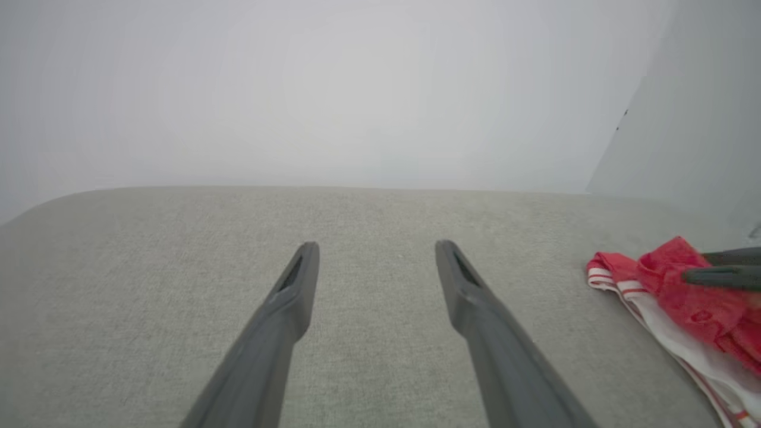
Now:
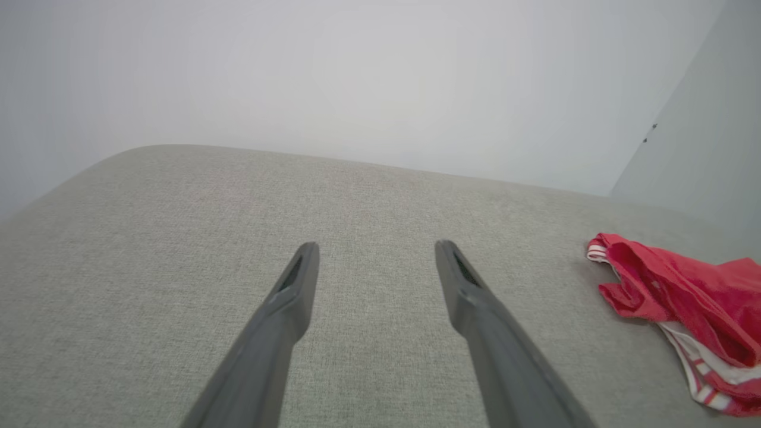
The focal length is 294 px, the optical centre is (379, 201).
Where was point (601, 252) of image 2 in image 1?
[603, 275]
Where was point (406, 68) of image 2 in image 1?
[361, 76]
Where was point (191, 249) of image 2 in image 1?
[89, 355]
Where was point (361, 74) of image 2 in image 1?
[312, 86]
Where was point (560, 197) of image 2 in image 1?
[544, 205]
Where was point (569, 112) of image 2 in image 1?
[540, 106]
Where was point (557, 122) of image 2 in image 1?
[529, 119]
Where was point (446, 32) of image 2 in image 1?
[401, 33]
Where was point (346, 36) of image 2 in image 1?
[288, 45]
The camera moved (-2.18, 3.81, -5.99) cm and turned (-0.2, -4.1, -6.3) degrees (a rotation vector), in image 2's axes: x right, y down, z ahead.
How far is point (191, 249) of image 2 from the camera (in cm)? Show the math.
Same point in image 1: (89, 355)
Lens distortion: too large to triangulate
Depth by eye: about 25.5 cm
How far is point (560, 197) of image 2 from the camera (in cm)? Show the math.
Same point in image 1: (544, 205)
Lens distortion: small
Corrected for the turn = (544, 205) rotated by (0.2, 4.1, 6.3) degrees = (571, 224)
Parallax in y = 224 - 197 = 27 px
Pixels from centre = 224 - 201 = 23 px
Depth = (focal length * move down - pixels from centre * move ahead) / parallax = (294 * 3.81 - 23 * (-5.99)) / 27 = (1120.14 - (-137.77)) / 27 = 1257.91 / 27 = 46.6 cm
